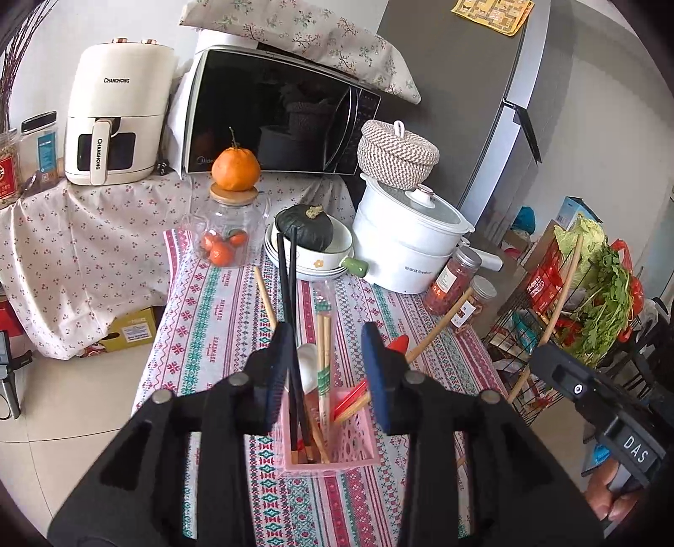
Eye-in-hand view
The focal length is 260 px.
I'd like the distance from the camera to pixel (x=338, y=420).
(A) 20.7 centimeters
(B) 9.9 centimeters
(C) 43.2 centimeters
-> A
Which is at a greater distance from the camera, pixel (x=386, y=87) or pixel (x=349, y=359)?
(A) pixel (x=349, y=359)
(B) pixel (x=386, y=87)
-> B
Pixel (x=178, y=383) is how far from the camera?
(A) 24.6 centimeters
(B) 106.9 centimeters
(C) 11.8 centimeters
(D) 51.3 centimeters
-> A
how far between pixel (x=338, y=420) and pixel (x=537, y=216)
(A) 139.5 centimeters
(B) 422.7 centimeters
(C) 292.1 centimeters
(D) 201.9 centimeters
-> C
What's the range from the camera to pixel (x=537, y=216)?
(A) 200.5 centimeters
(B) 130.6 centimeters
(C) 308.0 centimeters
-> A
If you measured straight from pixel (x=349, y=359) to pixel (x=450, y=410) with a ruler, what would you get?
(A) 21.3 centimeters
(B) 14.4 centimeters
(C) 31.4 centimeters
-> C
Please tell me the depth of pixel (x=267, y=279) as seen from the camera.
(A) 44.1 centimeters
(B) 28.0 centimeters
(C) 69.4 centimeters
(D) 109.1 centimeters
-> A
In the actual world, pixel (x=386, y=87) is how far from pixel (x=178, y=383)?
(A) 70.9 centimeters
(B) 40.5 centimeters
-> A
